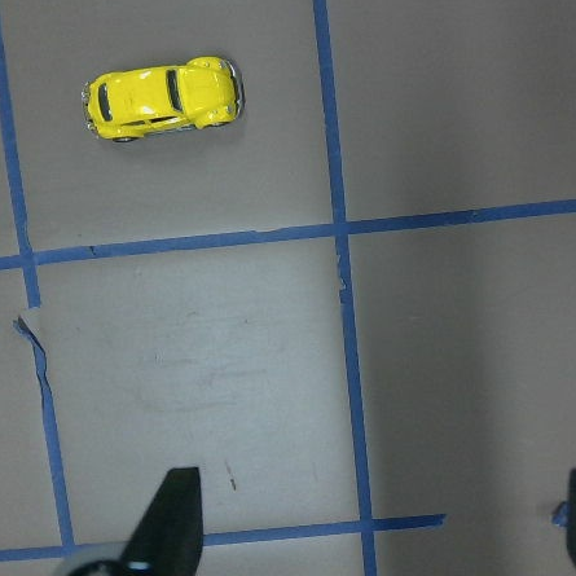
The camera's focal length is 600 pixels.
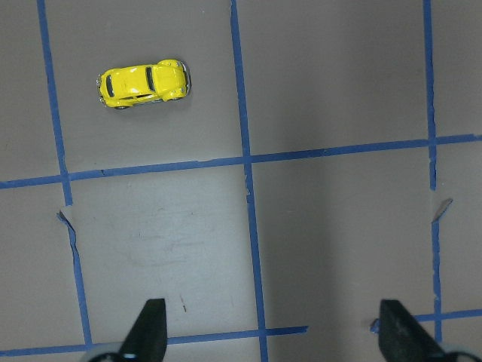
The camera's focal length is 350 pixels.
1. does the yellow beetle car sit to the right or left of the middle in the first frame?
left
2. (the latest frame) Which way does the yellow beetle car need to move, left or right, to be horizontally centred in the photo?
right
